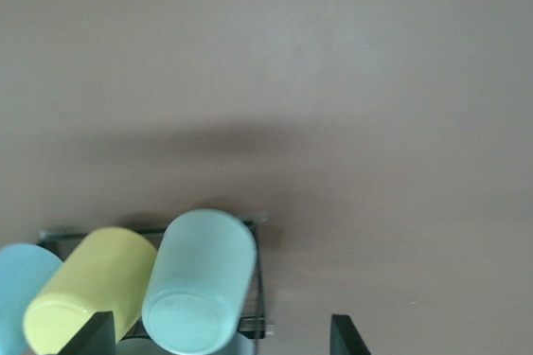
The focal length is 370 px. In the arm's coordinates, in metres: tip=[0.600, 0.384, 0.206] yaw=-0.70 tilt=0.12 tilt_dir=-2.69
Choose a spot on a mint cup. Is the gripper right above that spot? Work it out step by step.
Mint cup: pixel (199, 280)
Where the gripper would land: (240, 245)
Error right in the picture: about -0.021 m
Error up in the picture: about -0.006 m
Picture right, in the arm's axes = (cos(yaw), sin(yaw)) = (cos(-0.70), sin(-0.70)) = (0.765, -0.644)
Picture up, in the arm's axes = (-sin(yaw), cos(yaw)) = (0.644, 0.765)
Move = error right * picture right + error up * picture up = -0.021 * (0.765, -0.644) + (-0.006) * (0.644, 0.765) = (-0.020, 0.009) m
Goal = tip + move = (0.600, 0.384) + (-0.020, 0.009) = (0.580, 0.393) m
Length of the move = sqrt((-0.020)^2 + 0.009^2) = 0.022 m
Lined up (within 0.02 m)? 0.022 >= 0.02, so no
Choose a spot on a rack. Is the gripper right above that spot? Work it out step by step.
Rack: pixel (257, 325)
Where the gripper would land: (240, 245)
Error right in the picture: about 0.009 m
Error up in the picture: about -0.133 m
Picture right, in the arm's axes = (cos(yaw), sin(yaw)) = (cos(-0.70), sin(-0.70)) = (0.765, -0.644)
Picture up, in the arm's axes = (-sin(yaw), cos(yaw)) = (0.644, 0.765)
Move = error right * picture right + error up * picture up = 0.009 * (0.765, -0.644) + (-0.133) * (0.644, 0.765) = (-0.079, -0.108) m
Goal = tip + move = (0.600, 0.384) + (-0.079, -0.108) = (0.521, 0.276) m
Length of the move = sqrt((-0.079)^2 + (-0.108)^2) = 0.134 m
Lined up (within 0.02 m)? 0.134 >= 0.02, so no
